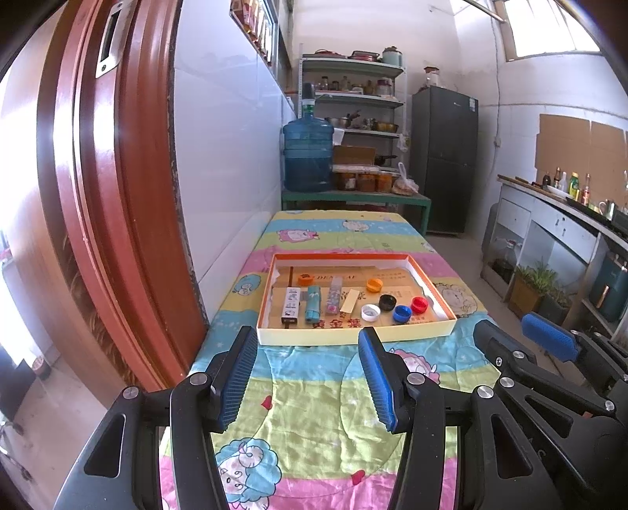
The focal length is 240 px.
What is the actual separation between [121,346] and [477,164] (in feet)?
9.54

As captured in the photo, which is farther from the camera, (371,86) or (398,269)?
(371,86)

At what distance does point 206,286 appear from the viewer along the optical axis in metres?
0.36

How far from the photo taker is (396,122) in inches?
80.68

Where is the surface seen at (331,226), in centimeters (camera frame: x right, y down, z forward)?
(7.2, -13.7, 77.4)

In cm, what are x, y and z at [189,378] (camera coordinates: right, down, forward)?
(-4.4, 4.0, 7.4)

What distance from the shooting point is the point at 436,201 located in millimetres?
2045

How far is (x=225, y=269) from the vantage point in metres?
0.44

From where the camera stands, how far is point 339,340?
12.83 inches

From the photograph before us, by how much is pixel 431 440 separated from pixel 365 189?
133.9cm

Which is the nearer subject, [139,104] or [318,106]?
[139,104]

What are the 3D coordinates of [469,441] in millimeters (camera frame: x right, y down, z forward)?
(52, 57, 51)

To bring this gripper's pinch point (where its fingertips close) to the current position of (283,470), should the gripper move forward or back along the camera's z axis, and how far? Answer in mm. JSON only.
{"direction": "forward", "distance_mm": 45}

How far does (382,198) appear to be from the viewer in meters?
1.20

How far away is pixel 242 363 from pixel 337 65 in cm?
260.2

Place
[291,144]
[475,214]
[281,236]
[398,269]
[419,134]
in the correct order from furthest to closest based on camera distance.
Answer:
[475,214] → [419,134] → [291,144] → [281,236] → [398,269]

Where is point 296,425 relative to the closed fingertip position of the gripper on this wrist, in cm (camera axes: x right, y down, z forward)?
(-1.3, 13.6, 9.3)

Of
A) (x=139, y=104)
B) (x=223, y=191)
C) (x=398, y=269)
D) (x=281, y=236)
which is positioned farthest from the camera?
(x=281, y=236)

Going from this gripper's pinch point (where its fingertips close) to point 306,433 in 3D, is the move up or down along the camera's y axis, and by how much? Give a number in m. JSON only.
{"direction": "down", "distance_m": 0.141}

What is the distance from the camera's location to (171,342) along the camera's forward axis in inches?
10.46

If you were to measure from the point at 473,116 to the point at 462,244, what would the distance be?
1.29 meters

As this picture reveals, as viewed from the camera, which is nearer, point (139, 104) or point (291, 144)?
point (139, 104)

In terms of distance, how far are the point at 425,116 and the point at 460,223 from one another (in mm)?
1131

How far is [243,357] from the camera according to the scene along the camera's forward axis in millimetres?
98

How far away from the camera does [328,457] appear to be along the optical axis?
191mm

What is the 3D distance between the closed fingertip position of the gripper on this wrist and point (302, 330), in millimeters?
191

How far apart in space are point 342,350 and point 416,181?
2.28 metres
